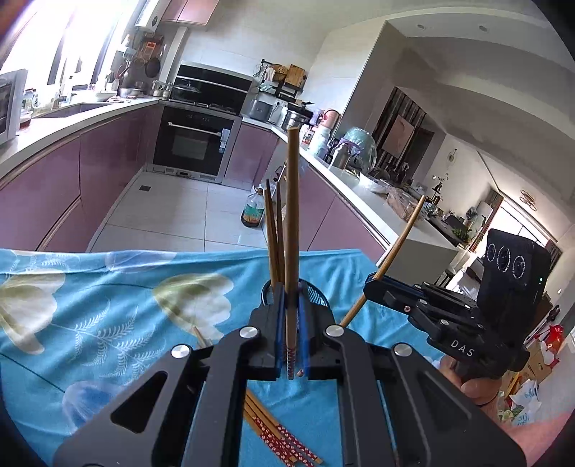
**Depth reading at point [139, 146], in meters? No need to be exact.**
1.6m from the camera.

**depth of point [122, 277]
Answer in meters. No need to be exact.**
Roughly 0.3m from the viewpoint.

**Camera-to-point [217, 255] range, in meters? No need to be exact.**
Close to 0.4m.

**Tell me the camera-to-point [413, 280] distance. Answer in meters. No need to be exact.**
Point [413, 280] sits about 0.9m away.

